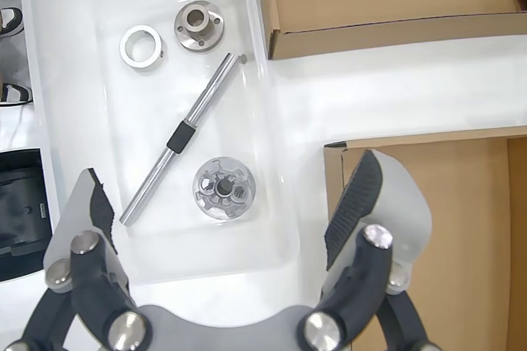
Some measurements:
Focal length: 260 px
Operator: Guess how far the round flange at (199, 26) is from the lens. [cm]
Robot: 29.0
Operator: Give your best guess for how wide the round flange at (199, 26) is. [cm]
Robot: 5.8
